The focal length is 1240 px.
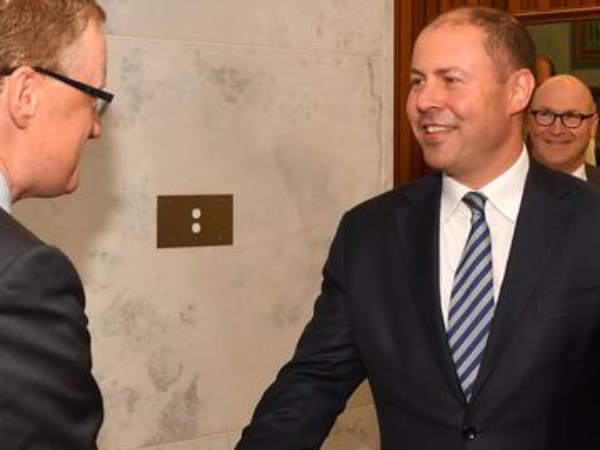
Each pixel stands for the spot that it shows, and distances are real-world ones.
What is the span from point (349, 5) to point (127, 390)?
1381mm

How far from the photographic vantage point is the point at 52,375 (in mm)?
1728

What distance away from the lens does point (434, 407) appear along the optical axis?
258 cm

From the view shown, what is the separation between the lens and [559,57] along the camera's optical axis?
742cm

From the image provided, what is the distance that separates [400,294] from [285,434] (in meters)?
0.43

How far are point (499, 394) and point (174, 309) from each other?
1.15 meters

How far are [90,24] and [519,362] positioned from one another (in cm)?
111

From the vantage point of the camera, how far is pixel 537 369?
2531 mm

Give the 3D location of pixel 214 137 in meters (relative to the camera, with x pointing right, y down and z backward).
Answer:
(-0.24, -0.24, -3.48)

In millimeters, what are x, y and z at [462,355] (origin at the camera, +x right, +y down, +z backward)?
(346, 278, -2617)

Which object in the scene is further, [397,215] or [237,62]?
[237,62]

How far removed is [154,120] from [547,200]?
3.77 ft

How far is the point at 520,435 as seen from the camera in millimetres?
2527

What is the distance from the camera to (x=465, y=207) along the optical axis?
278 cm

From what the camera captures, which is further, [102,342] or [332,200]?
[332,200]

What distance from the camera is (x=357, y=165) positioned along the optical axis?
3886 mm

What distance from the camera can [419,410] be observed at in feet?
8.55

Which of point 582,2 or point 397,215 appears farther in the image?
point 582,2

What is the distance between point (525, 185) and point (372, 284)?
402 millimetres

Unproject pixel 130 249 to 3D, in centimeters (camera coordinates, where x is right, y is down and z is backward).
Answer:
(-45, 6, -329)

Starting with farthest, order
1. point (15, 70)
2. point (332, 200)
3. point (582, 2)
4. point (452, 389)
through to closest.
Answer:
point (582, 2), point (332, 200), point (452, 389), point (15, 70)

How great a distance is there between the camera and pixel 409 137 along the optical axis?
8319mm

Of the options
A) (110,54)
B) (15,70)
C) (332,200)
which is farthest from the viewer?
(332,200)
